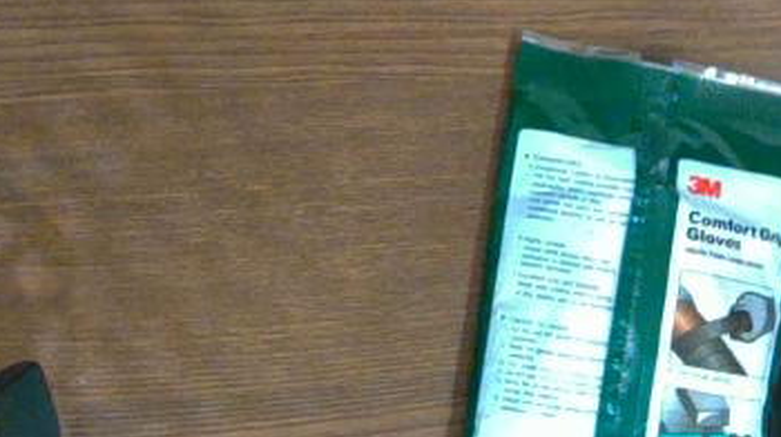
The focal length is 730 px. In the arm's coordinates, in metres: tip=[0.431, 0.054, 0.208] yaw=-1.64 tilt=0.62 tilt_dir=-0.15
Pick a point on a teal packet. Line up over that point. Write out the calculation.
Teal packet: at (654, 161)
Going straight down, the gripper lands at: (383, 305)
Offset right in the picture ≈ 0.117 m
Offset up in the picture ≈ 0.062 m
Picture right, in the arm's axes = (cos(yaw), sin(yaw)) = (cos(-1.64), sin(-1.64)) = (-0.069, -0.998)
Picture up, in the arm's axes = (-sin(yaw), cos(yaw)) = (0.998, -0.069)
Move = offset right × picture right + offset up × picture up = 0.117 × (-0.069, -0.998) + 0.062 × (0.998, -0.069) = (0.054, -0.121) m
Goal = tip + move = (0.431, 0.054) + (0.054, -0.121) = (0.485, -0.067) m
Length of the move = √(0.054² + (-0.121)²) = 0.133 m
Lined up before the move (within 0.02 m)? 0.133 ≥ 0.02, so no
